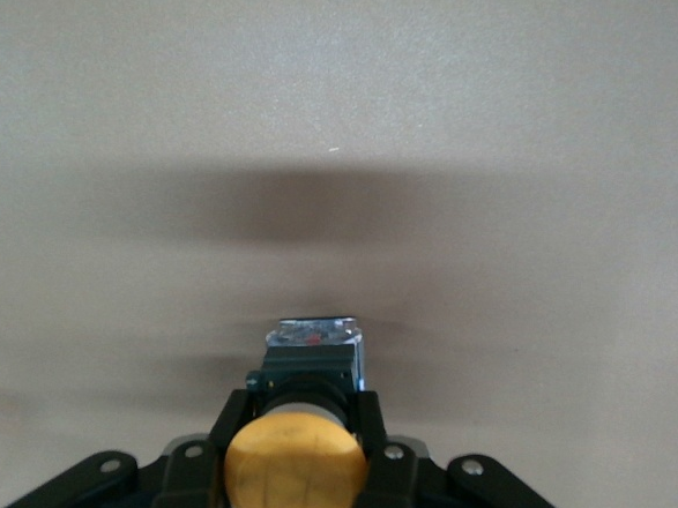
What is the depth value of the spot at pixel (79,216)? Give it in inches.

7.1 inches

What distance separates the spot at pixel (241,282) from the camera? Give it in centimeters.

18.4 centimeters

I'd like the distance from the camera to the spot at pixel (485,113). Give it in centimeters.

16.7 centimeters

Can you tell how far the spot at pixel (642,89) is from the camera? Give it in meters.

0.164 meters

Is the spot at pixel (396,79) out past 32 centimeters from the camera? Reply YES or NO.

NO

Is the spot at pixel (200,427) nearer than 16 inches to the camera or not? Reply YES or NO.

YES

